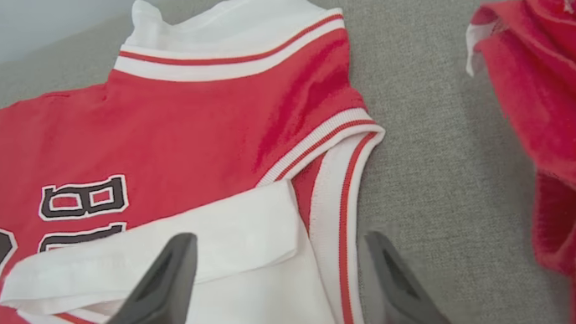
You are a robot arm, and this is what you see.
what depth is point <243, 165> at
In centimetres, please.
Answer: 21 centimetres.
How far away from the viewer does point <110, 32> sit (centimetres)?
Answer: Approximately 38 centimetres.
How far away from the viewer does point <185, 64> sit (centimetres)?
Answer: Roughly 26 centimetres.
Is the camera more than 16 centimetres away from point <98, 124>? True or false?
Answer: True
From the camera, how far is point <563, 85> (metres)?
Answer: The camera is 0.12 metres from point <563, 85>.
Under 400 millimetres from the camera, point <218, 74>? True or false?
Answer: True
